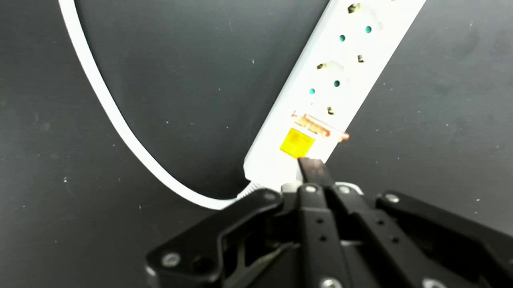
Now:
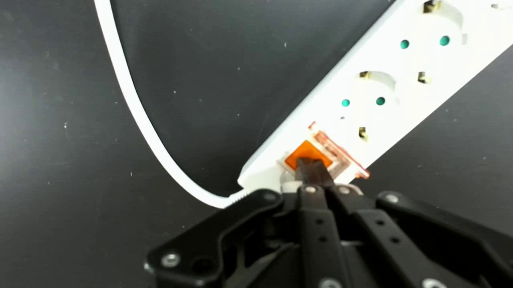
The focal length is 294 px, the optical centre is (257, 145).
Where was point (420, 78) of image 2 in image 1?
[359, 60]
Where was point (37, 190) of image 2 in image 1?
[44, 253]
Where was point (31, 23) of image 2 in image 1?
[15, 94]
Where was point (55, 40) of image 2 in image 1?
[42, 103]
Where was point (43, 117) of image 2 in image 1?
[40, 178]
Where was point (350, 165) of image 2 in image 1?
[331, 134]
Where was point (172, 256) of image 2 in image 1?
on the gripper
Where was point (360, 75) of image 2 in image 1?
[318, 67]
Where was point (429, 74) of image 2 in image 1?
[364, 55]
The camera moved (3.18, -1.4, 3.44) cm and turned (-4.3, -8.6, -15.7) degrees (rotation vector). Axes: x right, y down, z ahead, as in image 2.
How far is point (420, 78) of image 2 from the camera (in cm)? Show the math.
Match in image 1: (359, 60)
Lens distortion: small
Without the rotation = (359, 60) rotated by (4.3, 8.6, 15.7) degrees = (439, 69)
Shift in x = 439 − 420 = 19 px
Pixels from centre = 439 − 257 = 182 px
Depth = (focal length × move right − pixels from centre × move ahead) ÷ shift = (294 × 3.18 − 182 × 3.44) ÷ 19 = (934.92 − 626.08) ÷ 19 = 308.84 ÷ 19 = 16.3 cm
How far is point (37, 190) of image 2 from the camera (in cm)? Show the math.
Match in image 1: (44, 253)
Lens distortion: small
Without the rotation = (44, 253) rotated by (4.3, 8.6, 15.7) degrees = (92, 171)
Shift in x = 92 − 37 = 55 px
Pixels from centre = 92 − 257 = -165 px
Depth = (focal length × move right − pixels from centre × move ahead) ÷ shift = (294 × 3.18 − (-165) × 3.44) ÷ 55 = (934.92 − (-567.6)) ÷ 55 = 1502.52 ÷ 55 = 27.3 cm
